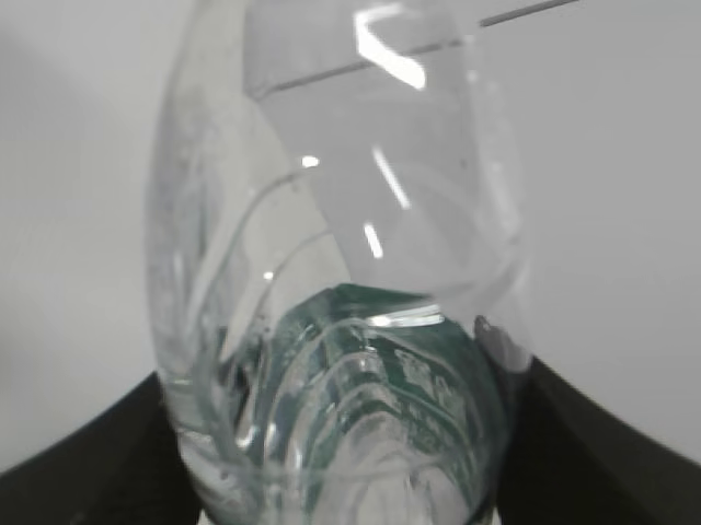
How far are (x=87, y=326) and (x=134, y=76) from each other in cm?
18.7

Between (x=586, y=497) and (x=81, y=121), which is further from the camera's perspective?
(x=81, y=121)

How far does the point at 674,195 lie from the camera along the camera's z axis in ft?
1.014

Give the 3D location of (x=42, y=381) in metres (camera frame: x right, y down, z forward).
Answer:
(-0.148, 0.066, 0.258)

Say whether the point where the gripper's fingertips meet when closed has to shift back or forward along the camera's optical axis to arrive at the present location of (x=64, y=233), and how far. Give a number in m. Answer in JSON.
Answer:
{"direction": "forward", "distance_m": 0.170}

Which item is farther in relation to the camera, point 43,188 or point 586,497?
point 43,188

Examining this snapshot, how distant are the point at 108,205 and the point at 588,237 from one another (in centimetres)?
29.0

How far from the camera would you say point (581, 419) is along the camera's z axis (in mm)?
81

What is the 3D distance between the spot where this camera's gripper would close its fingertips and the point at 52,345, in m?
0.209

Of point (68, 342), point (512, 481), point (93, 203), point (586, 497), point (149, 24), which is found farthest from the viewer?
point (149, 24)

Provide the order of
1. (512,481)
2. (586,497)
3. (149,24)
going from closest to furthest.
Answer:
1. (586,497)
2. (512,481)
3. (149,24)

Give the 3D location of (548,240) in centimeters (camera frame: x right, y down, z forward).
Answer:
(11.9, -0.2, 33.0)

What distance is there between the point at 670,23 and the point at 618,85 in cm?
4.7

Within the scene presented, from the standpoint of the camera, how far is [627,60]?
0.318 metres

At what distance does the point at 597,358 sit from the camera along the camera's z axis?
0.311 m

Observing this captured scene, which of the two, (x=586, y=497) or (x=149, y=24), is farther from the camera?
(x=149, y=24)

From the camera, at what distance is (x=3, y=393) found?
0.779ft

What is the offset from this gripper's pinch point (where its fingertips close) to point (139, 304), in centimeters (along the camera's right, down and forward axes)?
(-13.2, 1.3, 21.5)

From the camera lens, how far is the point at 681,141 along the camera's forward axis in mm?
308

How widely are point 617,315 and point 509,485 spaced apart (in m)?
0.249

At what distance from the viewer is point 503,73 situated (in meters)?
0.337

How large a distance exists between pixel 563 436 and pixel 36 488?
0.226ft

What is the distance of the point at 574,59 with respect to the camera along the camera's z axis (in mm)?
325

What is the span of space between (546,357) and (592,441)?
258mm

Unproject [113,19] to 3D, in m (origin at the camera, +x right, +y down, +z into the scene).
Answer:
(-0.165, -0.154, 0.373)

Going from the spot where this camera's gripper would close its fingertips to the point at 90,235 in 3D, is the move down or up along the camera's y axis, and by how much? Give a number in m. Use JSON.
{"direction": "up", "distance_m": 0.030}

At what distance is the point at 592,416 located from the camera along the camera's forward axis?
0.268 ft
